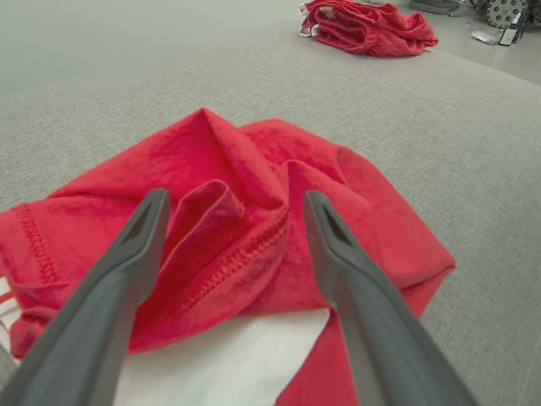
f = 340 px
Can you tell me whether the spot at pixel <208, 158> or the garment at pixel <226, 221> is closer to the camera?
garment at pixel <226, 221>
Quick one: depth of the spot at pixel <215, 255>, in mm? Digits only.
120
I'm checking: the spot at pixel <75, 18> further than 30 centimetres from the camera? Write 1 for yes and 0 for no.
1
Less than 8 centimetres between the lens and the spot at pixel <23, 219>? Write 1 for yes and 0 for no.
0
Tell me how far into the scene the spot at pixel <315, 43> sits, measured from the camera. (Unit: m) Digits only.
0.472
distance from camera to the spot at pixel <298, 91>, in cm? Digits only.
34.0
